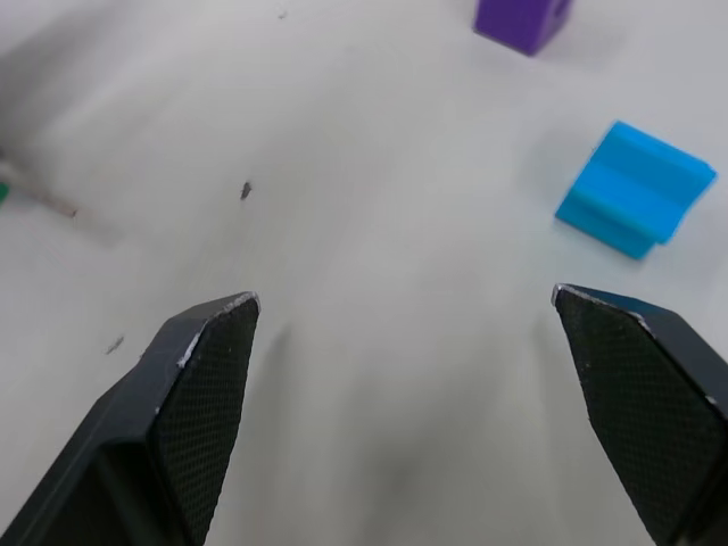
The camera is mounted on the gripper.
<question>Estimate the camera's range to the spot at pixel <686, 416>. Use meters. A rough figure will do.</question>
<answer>0.06</answer>
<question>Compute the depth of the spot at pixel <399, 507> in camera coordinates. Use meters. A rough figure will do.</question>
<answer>0.10</answer>
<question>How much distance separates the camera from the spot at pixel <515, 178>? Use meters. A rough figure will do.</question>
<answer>0.15</answer>
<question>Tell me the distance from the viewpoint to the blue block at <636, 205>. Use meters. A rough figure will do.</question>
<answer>0.12</answer>
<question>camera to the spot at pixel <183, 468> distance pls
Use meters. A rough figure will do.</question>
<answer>0.06</answer>
